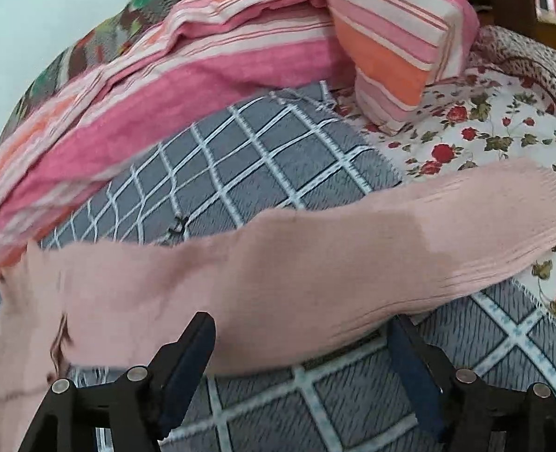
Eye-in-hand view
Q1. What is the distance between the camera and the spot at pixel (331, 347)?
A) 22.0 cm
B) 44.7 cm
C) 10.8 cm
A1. C

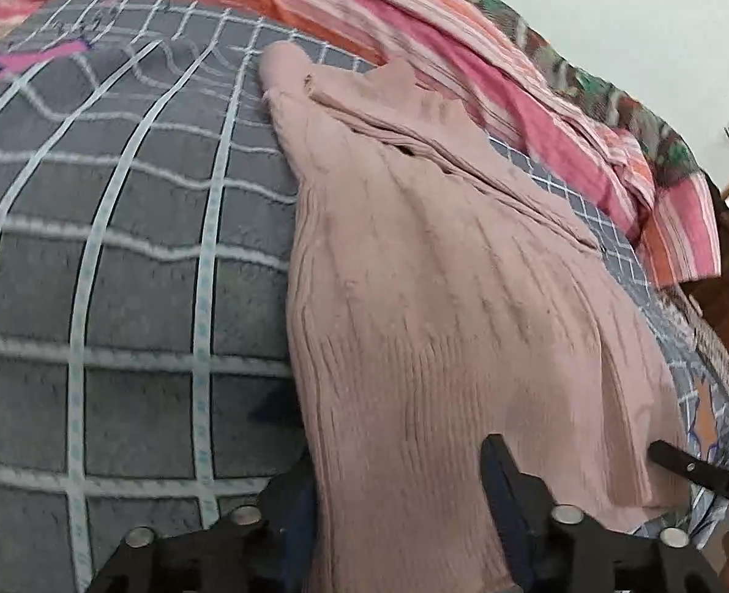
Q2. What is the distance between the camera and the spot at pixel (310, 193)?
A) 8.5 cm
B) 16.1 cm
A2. B

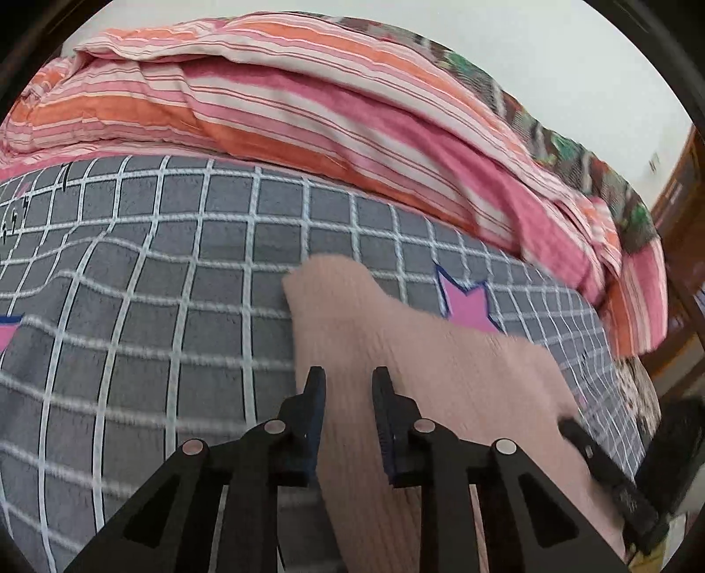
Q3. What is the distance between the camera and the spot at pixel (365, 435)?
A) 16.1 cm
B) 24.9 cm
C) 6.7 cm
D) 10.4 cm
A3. D

